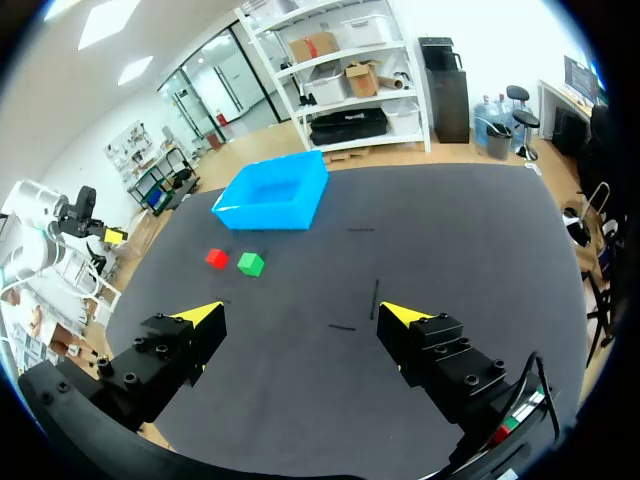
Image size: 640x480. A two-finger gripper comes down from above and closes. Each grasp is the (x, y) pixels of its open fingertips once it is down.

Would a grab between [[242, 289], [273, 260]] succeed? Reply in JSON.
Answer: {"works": false, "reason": "slips"}

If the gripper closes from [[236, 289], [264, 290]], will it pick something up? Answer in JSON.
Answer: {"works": false, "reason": "misses"}

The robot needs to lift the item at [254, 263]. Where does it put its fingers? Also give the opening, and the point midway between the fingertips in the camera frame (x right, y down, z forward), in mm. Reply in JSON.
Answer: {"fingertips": [[244, 285], [262, 251]], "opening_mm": 74, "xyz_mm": [-100, 62, 372]}

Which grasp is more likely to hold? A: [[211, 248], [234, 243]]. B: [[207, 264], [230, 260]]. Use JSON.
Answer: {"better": "B", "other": "misses"}

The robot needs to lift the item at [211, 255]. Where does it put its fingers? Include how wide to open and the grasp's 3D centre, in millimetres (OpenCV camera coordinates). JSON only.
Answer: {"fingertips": [[211, 271], [228, 250]], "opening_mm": 59, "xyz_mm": [-191, 59, 421]}

